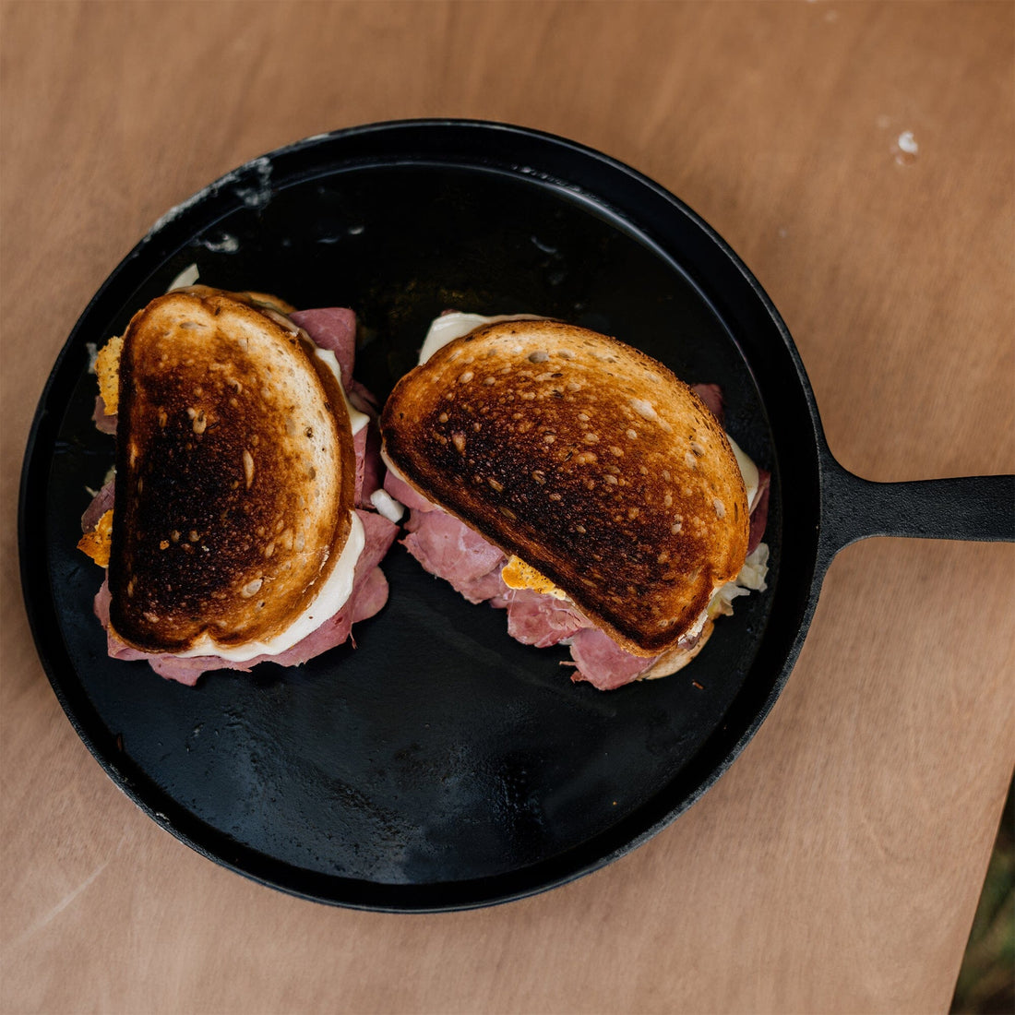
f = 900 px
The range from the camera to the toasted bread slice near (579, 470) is 31.7 centimeters.
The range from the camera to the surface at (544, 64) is 35.5 centimeters.
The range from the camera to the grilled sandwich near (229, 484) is 31.5 centimeters.
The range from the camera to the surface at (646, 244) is 35.2 centimeters.
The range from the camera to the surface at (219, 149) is 35.9 centimeters.
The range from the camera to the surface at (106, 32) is 35.9 centimeters.
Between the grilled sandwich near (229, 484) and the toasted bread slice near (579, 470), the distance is 12.4 centimeters.
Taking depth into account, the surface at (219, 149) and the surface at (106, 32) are 6.5 centimeters apart.
